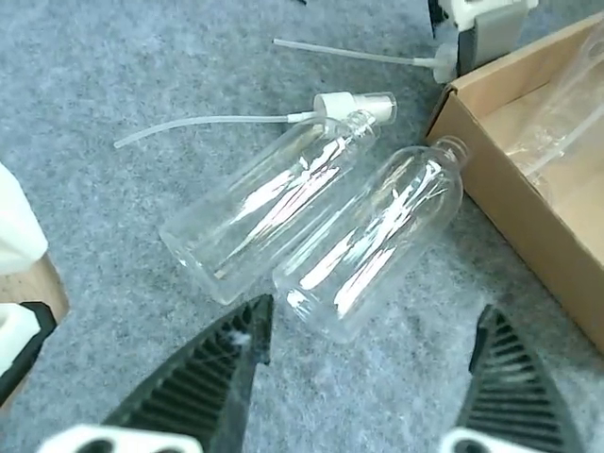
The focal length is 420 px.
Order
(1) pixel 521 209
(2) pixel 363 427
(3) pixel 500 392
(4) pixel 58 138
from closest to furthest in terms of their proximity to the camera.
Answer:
(3) pixel 500 392 → (2) pixel 363 427 → (1) pixel 521 209 → (4) pixel 58 138

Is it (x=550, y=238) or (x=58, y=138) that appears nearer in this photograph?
(x=550, y=238)

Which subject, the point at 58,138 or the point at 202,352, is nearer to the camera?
the point at 202,352

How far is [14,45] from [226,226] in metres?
0.168

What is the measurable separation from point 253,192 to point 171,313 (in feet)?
0.226

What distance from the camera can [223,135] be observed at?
22.6 cm

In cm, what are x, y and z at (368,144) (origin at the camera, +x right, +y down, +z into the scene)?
(2.9, -4.3, 22.4)

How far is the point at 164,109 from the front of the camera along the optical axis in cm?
23.0

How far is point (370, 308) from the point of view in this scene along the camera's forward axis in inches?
7.60

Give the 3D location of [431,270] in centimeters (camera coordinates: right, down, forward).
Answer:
(5.7, 2.1, 20.4)

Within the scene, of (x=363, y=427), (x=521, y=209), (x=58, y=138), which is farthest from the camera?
(x=58, y=138)

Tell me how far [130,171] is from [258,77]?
89 millimetres

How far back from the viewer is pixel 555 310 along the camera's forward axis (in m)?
0.200

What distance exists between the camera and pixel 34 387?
167 mm

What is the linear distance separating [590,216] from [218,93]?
0.686ft

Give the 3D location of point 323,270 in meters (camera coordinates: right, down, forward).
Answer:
(0.005, 0.020, 0.198)

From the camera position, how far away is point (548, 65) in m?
0.238

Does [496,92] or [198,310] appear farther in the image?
[496,92]

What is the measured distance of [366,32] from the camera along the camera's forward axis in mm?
269

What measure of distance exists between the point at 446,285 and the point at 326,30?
0.567ft

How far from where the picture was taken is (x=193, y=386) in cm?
8.9

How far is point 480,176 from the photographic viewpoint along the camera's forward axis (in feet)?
0.684
